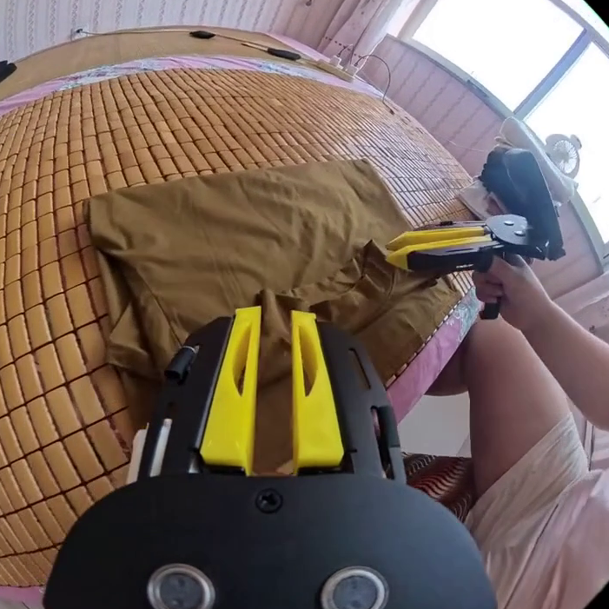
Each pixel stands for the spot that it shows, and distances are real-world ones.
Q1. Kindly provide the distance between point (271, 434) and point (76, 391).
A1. Around 0.166 m.

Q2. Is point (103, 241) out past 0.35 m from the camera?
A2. No.

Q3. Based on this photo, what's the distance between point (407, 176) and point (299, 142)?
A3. Around 0.276 m.

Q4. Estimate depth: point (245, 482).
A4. Around 0.047 m.

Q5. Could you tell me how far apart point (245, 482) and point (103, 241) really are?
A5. Around 0.230 m.

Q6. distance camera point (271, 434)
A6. Around 0.184 m.

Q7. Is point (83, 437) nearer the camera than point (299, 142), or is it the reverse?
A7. Point (83, 437).

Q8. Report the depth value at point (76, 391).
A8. Around 0.131 m.

